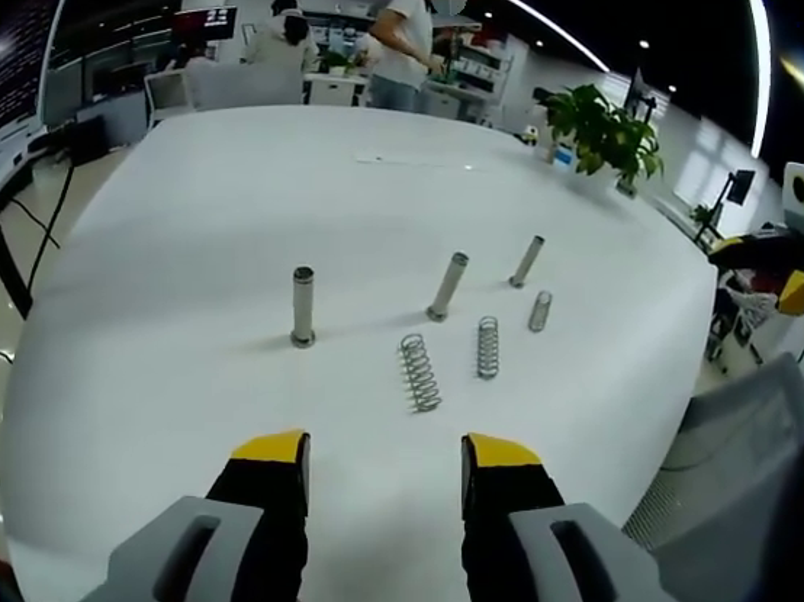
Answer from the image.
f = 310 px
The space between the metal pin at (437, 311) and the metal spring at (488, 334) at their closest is 29 mm.
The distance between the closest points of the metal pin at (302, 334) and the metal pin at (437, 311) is 91 mm.
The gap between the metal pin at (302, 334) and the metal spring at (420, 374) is 61 mm.
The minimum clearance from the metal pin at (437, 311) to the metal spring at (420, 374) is 22 mm.
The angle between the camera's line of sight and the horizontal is 42 degrees.
